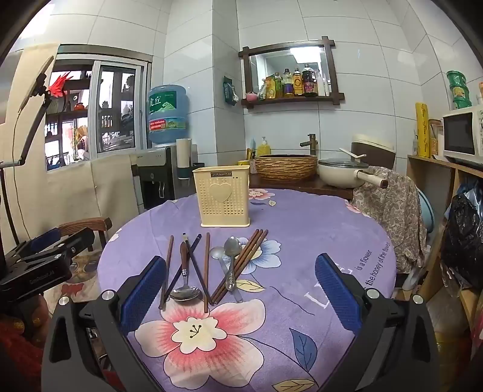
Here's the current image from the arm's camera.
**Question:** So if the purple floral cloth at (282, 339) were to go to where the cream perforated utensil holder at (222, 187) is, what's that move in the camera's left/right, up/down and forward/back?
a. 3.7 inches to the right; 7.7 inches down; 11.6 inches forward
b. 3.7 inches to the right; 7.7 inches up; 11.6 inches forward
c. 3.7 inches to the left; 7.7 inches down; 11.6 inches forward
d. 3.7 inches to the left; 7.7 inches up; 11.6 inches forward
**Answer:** d.

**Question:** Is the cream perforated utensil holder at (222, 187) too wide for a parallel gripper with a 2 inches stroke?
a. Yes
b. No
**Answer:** a.

